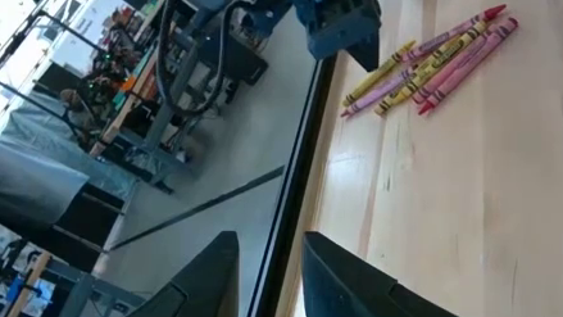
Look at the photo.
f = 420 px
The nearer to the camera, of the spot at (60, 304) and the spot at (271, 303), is the spot at (271, 303).
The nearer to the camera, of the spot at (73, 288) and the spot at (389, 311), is the spot at (389, 311).
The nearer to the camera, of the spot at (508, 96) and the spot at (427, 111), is the spot at (508, 96).
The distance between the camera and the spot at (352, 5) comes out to 0.331 m.
